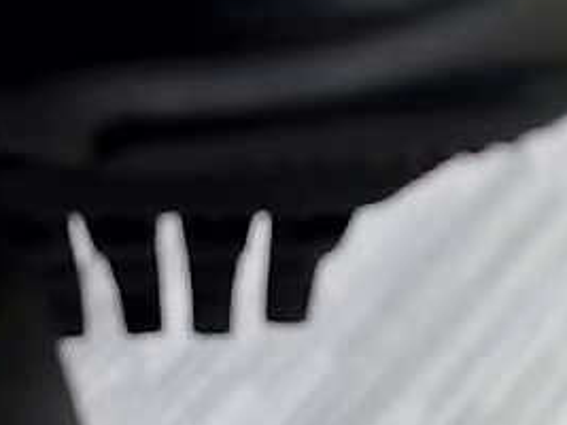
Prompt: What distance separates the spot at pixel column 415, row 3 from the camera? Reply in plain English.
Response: 5.3 cm from the camera.

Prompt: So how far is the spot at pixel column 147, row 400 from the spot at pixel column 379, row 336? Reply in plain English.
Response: approx 29.5 cm

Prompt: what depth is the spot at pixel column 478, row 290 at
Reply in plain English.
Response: It's 84.5 cm away.

